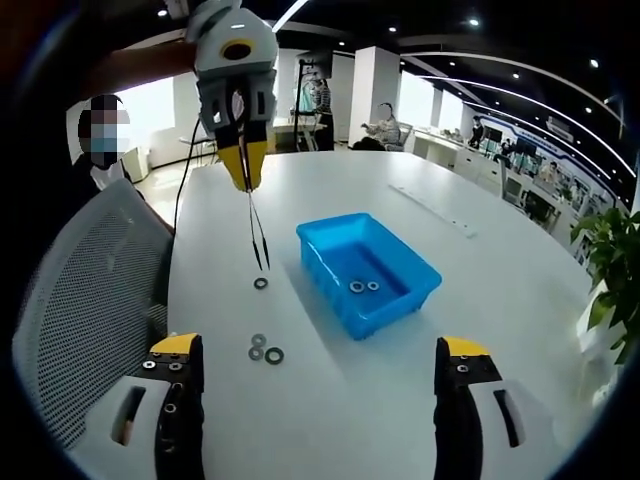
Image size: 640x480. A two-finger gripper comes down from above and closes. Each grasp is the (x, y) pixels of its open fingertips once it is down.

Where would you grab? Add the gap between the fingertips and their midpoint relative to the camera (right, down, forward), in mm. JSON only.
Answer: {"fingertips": [[302, 285], [339, 275]], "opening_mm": 49, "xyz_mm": [0, 42, 251]}

